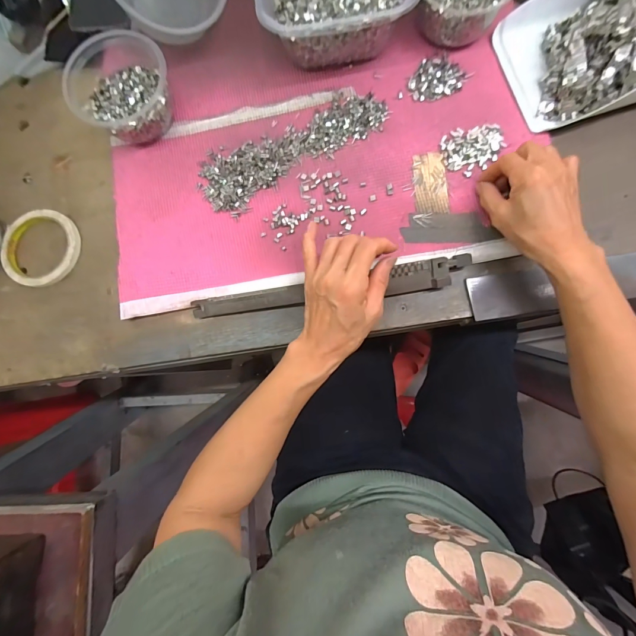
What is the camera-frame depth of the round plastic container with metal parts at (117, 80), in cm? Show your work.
Edge pixels: (126, 29), (126, 143)
Real span across the view ≈ 13.6 cm
Span in the image = 143 - 29 = 114 px
Focal length ≈ 330 px
Depth = focal length * real span / span in the image = 330 * 13.6 / 114 = 39.4 cm
